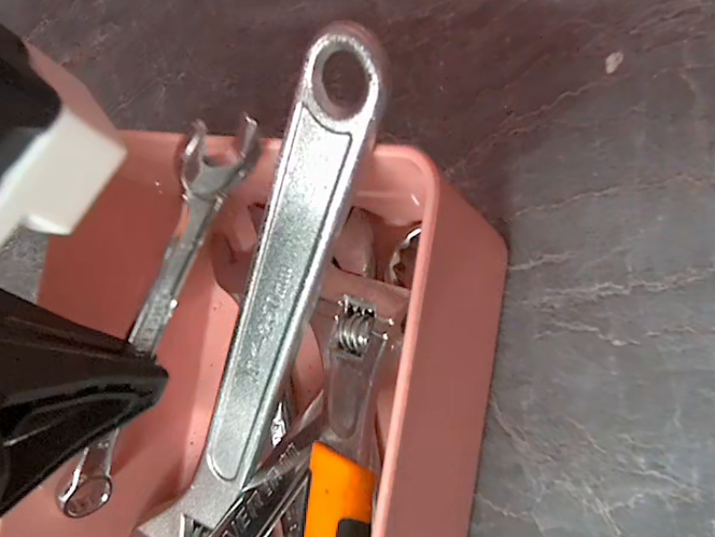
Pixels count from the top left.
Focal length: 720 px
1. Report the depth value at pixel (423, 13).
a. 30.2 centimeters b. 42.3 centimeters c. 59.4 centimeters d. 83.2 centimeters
a.
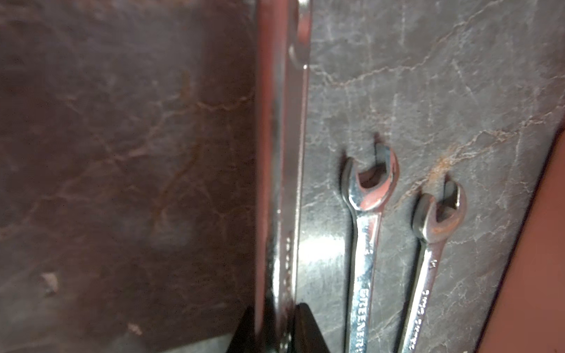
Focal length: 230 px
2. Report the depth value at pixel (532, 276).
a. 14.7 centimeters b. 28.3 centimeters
a.
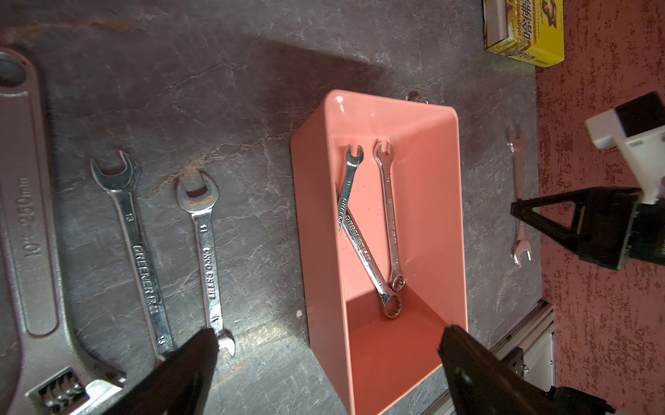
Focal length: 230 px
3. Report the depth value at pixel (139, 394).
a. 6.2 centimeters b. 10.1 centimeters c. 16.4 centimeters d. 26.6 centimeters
a.
